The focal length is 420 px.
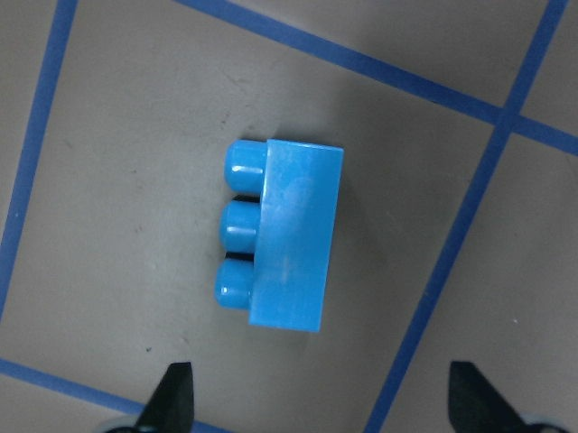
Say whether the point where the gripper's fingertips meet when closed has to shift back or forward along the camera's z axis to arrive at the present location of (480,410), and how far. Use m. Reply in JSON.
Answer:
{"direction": "back", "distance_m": 0.040}

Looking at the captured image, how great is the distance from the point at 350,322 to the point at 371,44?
0.157 m

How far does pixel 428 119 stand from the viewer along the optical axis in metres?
0.229

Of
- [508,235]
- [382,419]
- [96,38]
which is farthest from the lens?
[382,419]

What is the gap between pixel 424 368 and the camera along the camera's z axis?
25.7 cm

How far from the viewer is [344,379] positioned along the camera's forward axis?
0.258 metres

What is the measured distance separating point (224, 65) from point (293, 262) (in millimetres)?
111

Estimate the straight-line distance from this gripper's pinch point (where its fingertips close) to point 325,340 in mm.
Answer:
95

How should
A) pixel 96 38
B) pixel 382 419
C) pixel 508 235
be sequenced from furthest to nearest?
pixel 382 419, pixel 508 235, pixel 96 38

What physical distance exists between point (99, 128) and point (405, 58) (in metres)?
0.169

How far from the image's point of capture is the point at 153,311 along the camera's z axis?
248 mm

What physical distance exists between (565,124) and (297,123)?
0.485 ft

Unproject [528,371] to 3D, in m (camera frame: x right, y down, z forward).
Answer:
(0.147, 0.095, 0.259)

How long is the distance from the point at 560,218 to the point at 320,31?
17.2 centimetres

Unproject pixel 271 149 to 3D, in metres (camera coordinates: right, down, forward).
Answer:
(-0.010, -0.033, 0.202)

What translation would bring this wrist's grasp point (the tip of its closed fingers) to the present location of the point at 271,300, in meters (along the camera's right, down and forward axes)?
(-0.023, -0.015, 0.056)

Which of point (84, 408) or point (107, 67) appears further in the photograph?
point (84, 408)

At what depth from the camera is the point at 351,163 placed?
233 millimetres

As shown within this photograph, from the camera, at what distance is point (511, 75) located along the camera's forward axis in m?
0.225

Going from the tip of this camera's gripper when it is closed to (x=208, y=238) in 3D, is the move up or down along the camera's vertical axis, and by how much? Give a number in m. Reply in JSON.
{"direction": "up", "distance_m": 0.046}

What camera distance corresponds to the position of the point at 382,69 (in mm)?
224

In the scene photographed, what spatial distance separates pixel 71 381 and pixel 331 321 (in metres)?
0.163

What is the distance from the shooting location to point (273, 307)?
0.710 ft

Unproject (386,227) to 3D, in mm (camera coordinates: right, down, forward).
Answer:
(55, 5, 240)

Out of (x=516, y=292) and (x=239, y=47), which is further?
(x=516, y=292)

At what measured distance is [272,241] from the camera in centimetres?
21.1

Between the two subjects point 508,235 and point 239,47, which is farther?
point 508,235
